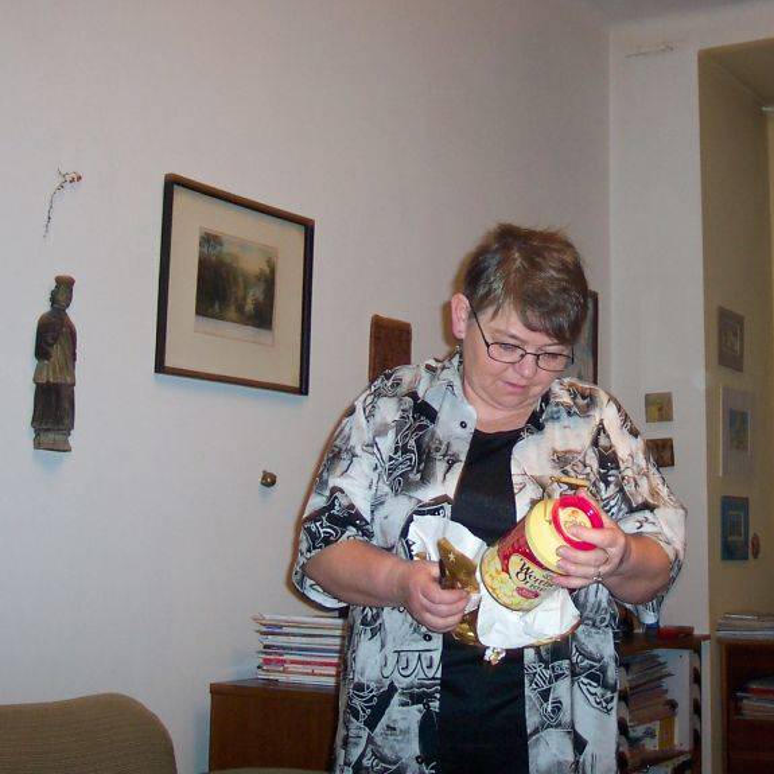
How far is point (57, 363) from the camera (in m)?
2.655
